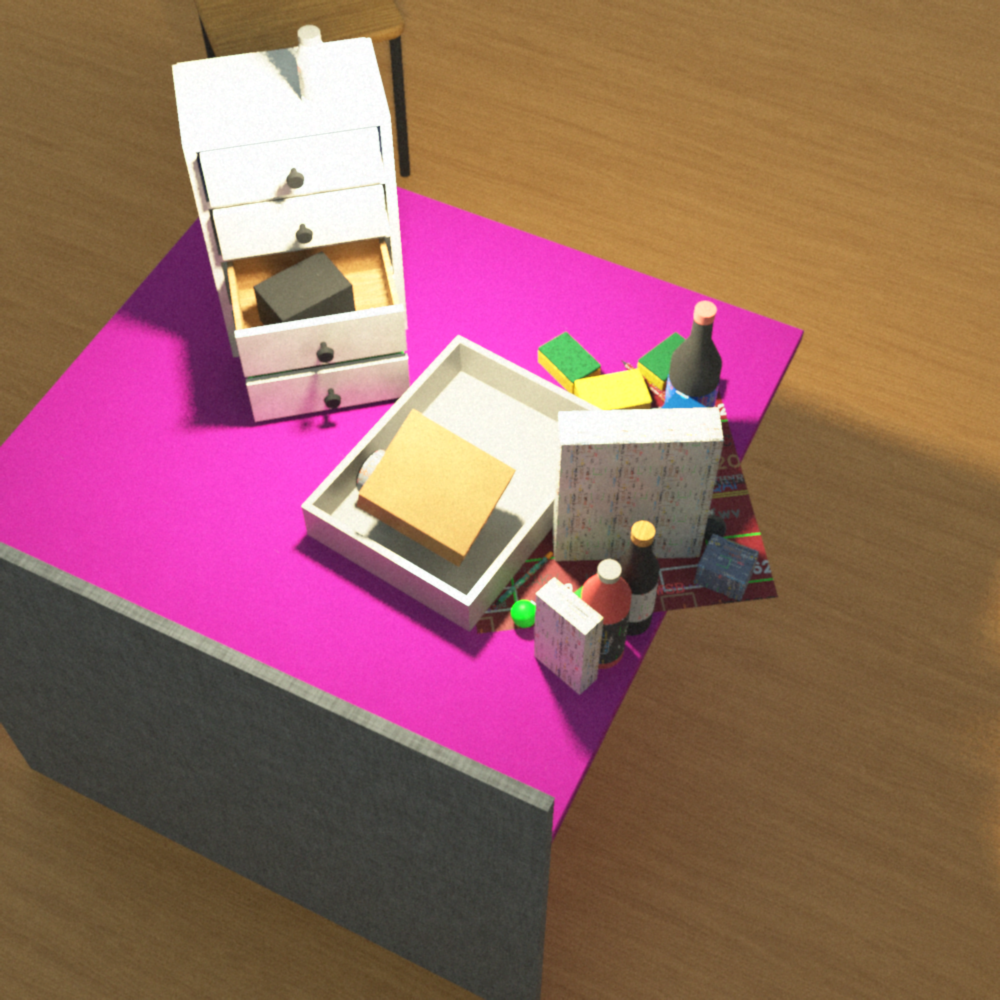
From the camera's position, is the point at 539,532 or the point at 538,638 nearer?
the point at 538,638

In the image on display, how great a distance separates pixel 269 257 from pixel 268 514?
40.3 cm

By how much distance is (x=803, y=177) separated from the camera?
3.70m

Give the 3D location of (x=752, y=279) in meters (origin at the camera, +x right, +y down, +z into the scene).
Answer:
(0.613, -0.535, 3.497)

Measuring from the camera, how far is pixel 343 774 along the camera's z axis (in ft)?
6.43

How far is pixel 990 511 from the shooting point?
3.11m

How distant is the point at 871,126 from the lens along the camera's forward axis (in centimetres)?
380.7

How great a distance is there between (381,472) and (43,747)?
3.212 feet

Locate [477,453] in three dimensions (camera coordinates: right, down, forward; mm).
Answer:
(-33, -68, 2096)

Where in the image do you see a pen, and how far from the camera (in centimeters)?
[524,578], 212.6 centimeters

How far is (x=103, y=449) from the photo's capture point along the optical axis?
89.45 inches

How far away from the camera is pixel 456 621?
2086 mm

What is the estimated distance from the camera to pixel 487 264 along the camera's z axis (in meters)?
2.50

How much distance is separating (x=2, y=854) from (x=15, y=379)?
45.44 inches

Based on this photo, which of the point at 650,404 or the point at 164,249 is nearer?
the point at 650,404

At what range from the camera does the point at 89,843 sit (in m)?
2.69

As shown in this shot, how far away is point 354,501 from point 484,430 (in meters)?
0.24

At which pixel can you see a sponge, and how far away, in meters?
[567, 361], 2.324 meters

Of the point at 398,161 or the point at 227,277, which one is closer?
the point at 227,277
